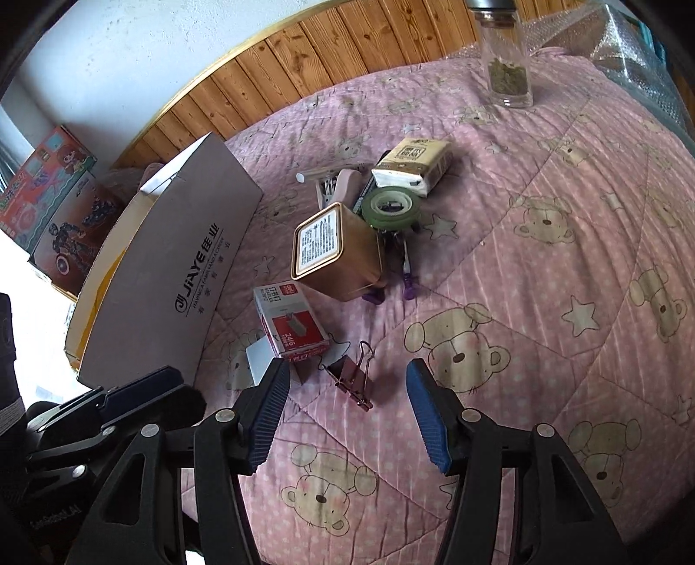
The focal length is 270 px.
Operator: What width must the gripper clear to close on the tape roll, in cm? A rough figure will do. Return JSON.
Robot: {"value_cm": 5}
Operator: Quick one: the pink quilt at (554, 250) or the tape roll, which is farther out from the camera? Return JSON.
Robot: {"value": "tape roll"}
